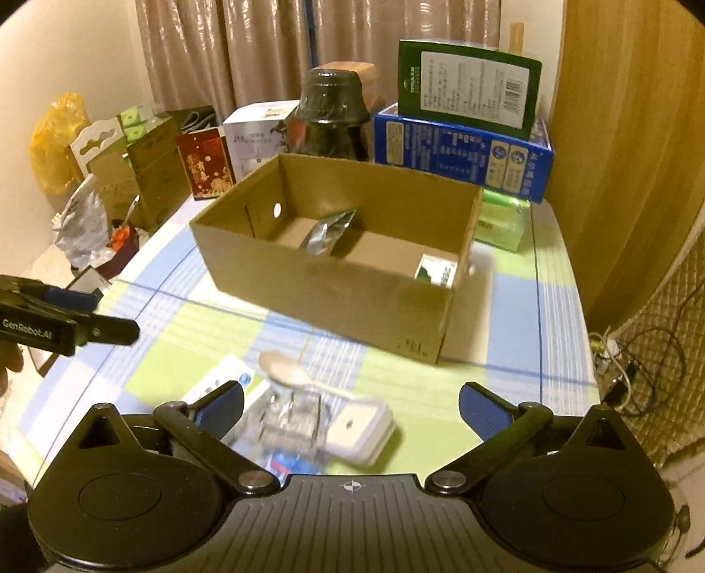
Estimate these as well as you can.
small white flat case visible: Yes.
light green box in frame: Yes.
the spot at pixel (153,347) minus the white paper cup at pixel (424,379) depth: No white paper cup in view.
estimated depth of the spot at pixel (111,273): 0.87 meters.
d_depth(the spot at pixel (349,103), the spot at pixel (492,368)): 0.07 meters.
